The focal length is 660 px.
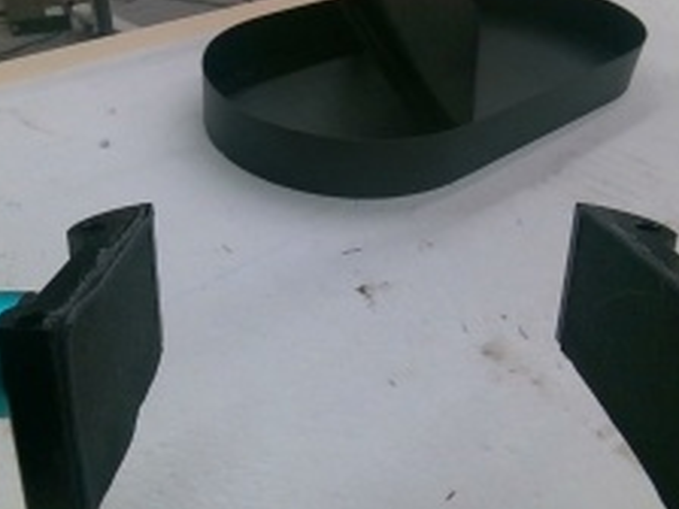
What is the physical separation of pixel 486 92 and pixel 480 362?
0.214 meters

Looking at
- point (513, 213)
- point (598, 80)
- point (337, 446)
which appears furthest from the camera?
point (598, 80)

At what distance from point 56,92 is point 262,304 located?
7.94 inches

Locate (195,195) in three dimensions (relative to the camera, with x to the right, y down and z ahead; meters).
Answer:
(-0.064, -0.026, 0.286)

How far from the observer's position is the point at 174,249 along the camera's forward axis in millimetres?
256

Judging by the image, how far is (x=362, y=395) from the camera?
0.209m

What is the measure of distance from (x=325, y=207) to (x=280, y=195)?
0.022 metres

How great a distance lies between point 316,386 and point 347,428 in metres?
0.018

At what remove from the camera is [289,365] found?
0.709 ft

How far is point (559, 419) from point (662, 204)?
149mm

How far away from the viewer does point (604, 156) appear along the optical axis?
1.119 feet

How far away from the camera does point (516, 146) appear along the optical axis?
1.094 ft

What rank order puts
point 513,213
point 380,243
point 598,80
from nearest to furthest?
point 380,243 → point 513,213 → point 598,80

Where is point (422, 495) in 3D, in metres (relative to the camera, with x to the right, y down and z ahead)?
(0.023, 0.067, 0.185)

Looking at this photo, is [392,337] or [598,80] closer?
[392,337]

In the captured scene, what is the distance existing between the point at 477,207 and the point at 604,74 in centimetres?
13.4

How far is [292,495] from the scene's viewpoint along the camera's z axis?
18.1 centimetres

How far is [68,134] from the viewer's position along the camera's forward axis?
31.7cm

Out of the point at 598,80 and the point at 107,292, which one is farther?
the point at 598,80

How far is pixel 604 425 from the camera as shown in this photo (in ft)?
0.687

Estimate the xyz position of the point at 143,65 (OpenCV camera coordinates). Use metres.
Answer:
(-0.118, -0.114, 0.385)

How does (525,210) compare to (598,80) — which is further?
(598,80)

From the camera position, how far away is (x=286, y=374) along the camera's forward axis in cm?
21.3
